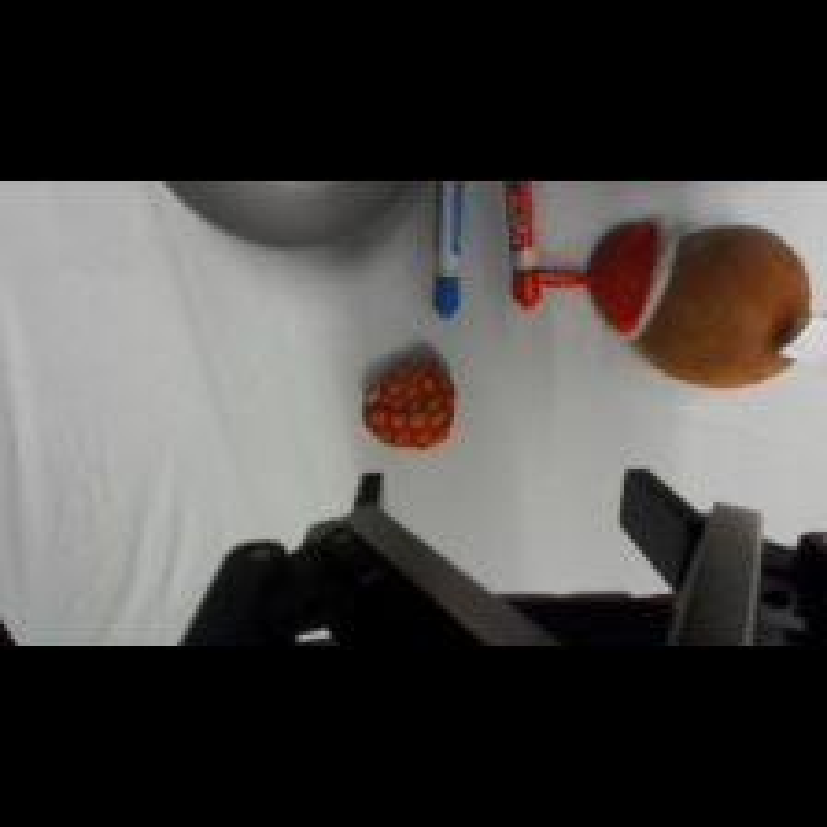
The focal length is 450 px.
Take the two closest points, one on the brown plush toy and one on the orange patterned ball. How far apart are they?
4 inches

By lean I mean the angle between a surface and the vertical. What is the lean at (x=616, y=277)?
26°

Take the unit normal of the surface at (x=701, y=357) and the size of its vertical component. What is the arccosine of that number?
32°

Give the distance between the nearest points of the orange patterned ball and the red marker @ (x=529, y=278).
3 inches

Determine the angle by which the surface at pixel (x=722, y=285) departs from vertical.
62°

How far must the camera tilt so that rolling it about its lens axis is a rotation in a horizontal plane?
20°

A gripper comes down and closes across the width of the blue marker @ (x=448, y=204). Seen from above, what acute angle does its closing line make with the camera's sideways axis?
2°

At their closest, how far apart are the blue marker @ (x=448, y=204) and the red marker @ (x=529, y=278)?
1 inch

